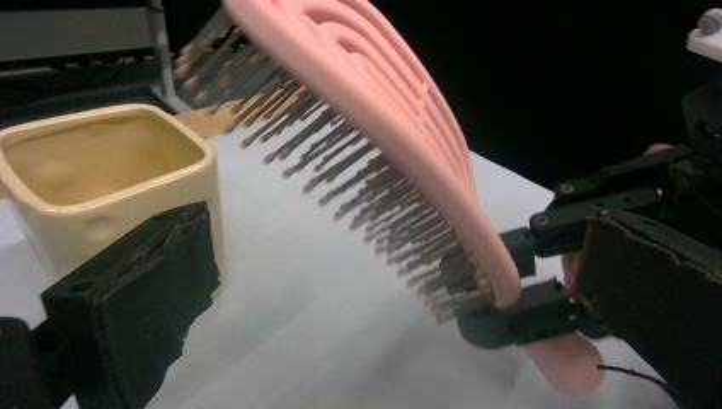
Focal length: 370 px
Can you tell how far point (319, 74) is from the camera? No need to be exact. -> about 0.07 m
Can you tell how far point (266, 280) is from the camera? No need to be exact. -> about 0.27 m
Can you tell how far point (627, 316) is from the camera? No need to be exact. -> about 0.08 m
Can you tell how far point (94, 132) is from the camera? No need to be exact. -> about 0.21 m
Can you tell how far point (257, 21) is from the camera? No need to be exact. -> about 0.06 m
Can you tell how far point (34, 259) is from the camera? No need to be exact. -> about 0.25 m
